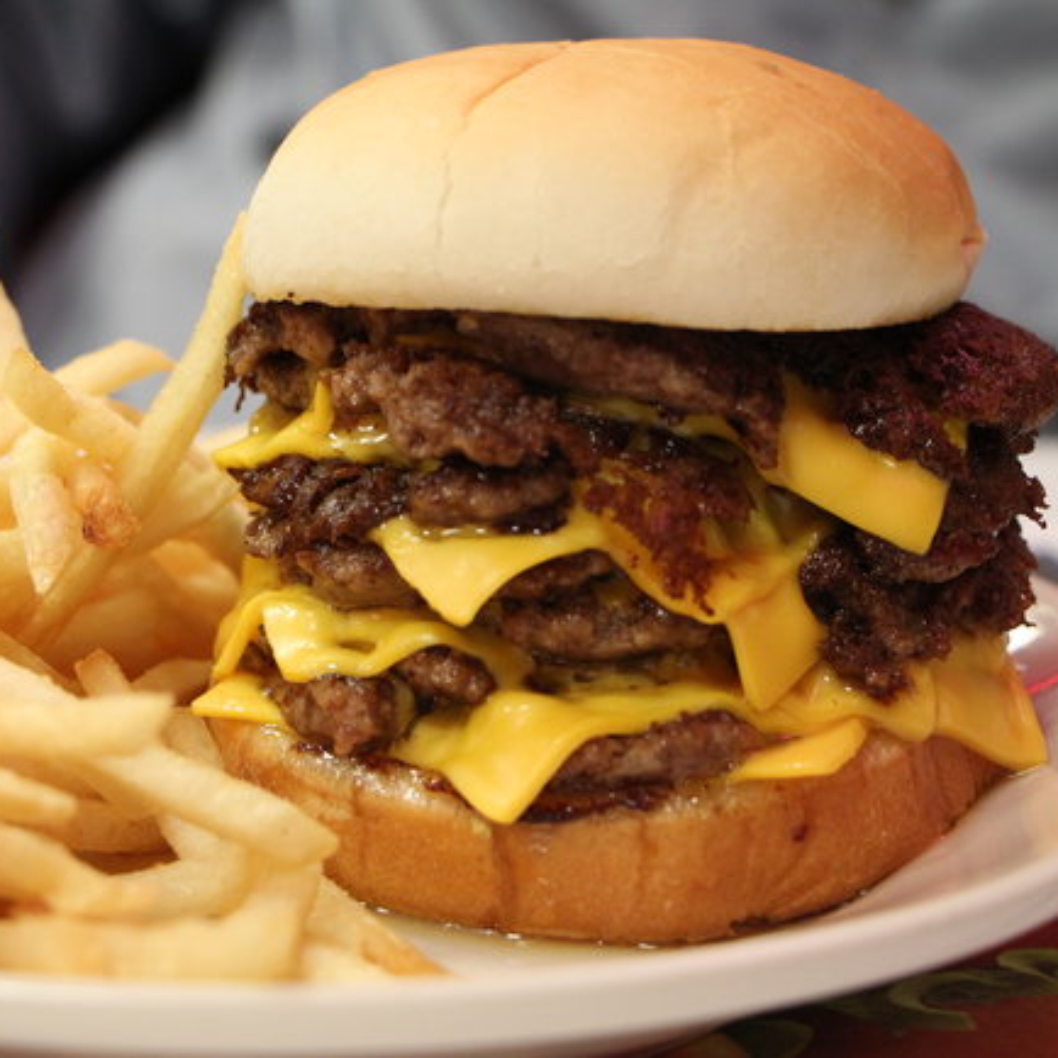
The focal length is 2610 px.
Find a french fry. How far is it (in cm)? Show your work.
Location: (157, 437)
Endpoints: (45, 642), (240, 223)
Size in pixels = sqrt((240 - 45)^2 + (642 - 223)^2) = 462 px
Physical size: about 6.9 cm
Depth = focal length * physical size / size in pixels = 2610 * 6.9 / 462 = 39.0 cm
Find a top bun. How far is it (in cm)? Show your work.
Location: (617, 193)
Endpoints: (259, 186), (969, 201)
Size in pixels = sqrt((969 - 259)^2 + (201 - 186)^2) = 710 px
Physical size: about 9.5 cm
Depth = focal length * physical size / size in pixels = 2610 * 9.5 / 710 = 34.9 cm
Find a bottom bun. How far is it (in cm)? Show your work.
Location: (622, 852)
Endpoints: (227, 764), (937, 837)
Size in pixels = sqrt((937 - 227)^2 + (837 - 764)^2) = 714 px
Physical size: about 9.8 cm
Depth = focal length * physical size / size in pixels = 2610 * 9.8 / 714 = 35.8 cm
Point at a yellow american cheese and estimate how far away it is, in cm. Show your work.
Location: (552, 730)
Endpoints: (223, 671), (1034, 730)
Size in pixels = sqrt((1034 - 223)^2 + (730 - 671)^2) = 813 px
Physical size: about 11.3 cm
Depth = focal length * physical size / size in pixels = 2610 * 11.3 / 813 = 36.3 cm
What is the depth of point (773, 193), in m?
0.344
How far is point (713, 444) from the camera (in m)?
0.362
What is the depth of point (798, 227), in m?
0.343
